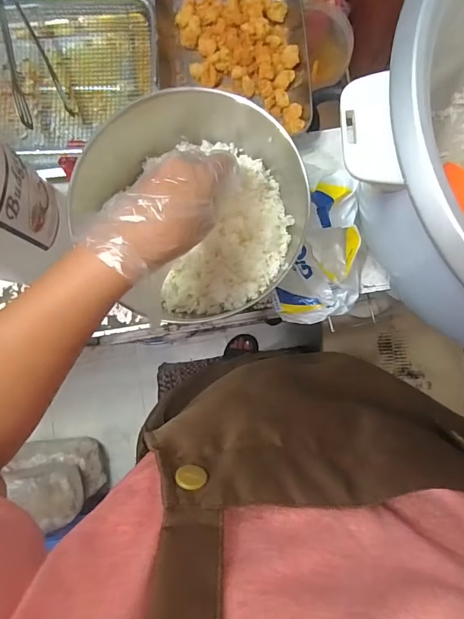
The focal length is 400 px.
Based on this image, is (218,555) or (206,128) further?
(206,128)

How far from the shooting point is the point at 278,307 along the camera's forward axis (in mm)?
526

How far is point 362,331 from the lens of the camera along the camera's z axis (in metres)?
0.913

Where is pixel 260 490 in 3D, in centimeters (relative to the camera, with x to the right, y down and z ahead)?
(1.5, 9.1, 20.3)

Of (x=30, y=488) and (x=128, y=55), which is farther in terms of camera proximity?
(x=30, y=488)

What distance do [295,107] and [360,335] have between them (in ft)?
1.836

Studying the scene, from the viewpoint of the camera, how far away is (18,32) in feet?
1.830

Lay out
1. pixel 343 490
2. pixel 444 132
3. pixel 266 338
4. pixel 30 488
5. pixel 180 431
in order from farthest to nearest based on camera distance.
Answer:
pixel 266 338
pixel 30 488
pixel 444 132
pixel 180 431
pixel 343 490

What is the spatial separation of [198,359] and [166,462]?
111.9 centimetres

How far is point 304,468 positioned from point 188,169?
0.227 metres

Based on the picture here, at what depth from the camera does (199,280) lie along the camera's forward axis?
0.442 metres

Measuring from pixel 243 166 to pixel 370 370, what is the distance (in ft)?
0.835

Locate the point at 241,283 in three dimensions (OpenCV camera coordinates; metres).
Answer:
(0.011, -0.030, 0.445)

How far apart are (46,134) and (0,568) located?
538 millimetres

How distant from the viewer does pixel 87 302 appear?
27.6 cm

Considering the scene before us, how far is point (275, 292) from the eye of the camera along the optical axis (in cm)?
52.6

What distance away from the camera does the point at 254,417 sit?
0.819 ft

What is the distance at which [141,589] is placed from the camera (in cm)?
15.6

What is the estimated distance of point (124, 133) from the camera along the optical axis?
0.450 m

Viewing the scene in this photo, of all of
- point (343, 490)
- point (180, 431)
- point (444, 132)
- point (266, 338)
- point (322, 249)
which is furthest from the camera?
point (266, 338)

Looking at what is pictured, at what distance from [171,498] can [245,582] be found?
50 mm

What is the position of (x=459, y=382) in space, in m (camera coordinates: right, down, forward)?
(0.510, 0.164, 0.863)

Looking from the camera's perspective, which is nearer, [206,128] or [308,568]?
[308,568]
